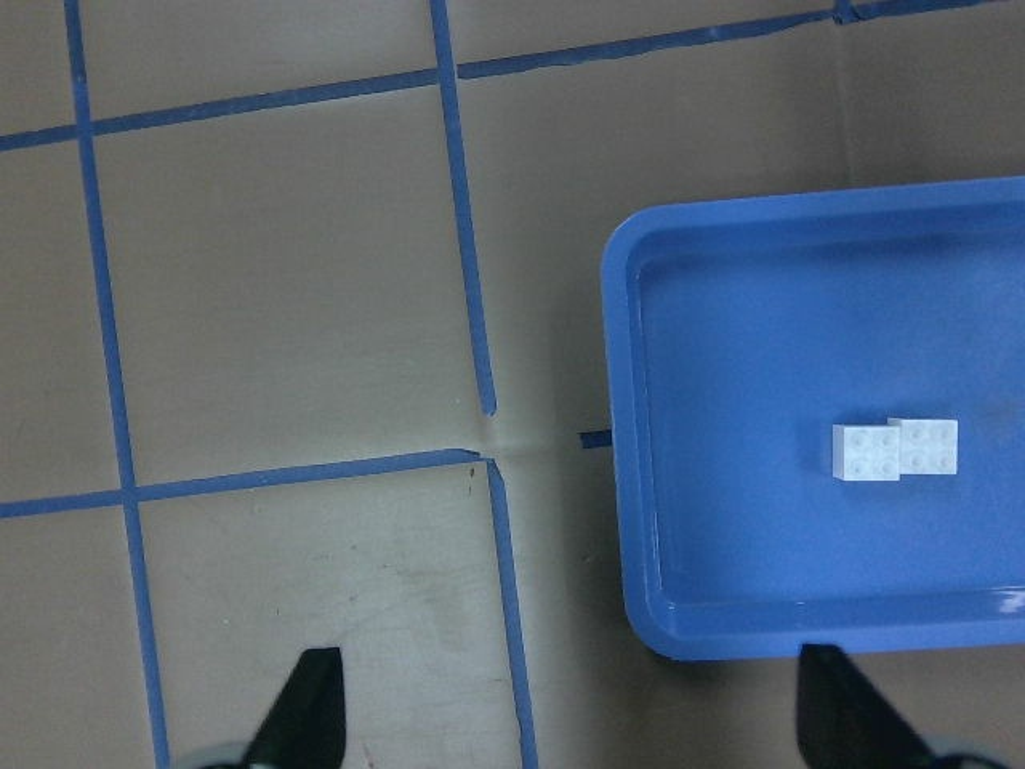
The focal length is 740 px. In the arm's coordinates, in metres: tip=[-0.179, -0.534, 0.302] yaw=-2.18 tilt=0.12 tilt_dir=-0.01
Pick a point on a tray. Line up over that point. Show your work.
Tray: pixel (771, 319)
Spot straight below the gripper: (569, 472)
Gap right in the image: about 0.126 m
Gap up in the image: about 0.094 m
Image right, in the arm's axes = (cos(yaw), sin(yaw)) = (cos(-2.18), sin(-2.18)) = (-0.572, -0.820)
Image up, in the arm's axes = (-sin(yaw), cos(yaw)) = (0.820, -0.572)
Move = gap right * image right + gap up * image up = 0.126 * (-0.572, -0.820) + 0.094 * (0.820, -0.572) = (0.005, -0.157) m
New position = tip + move = (-0.179, -0.534) + (0.005, -0.157) = (-0.174, -0.691) m
Length of the move = sqrt(0.005^2 + (-0.157)^2) = 0.157 m
Already lined up (within 0.02 m)? 0.157 >= 0.02, so no
